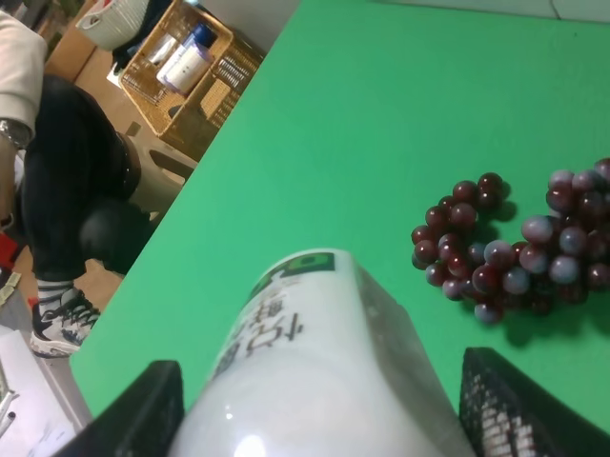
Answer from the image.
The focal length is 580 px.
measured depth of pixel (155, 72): 166 cm
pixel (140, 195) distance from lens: 167 cm
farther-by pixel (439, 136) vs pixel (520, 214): 9 cm
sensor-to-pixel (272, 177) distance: 69 cm
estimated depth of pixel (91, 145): 137 cm
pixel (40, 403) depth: 157 cm
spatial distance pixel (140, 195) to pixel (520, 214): 138 cm
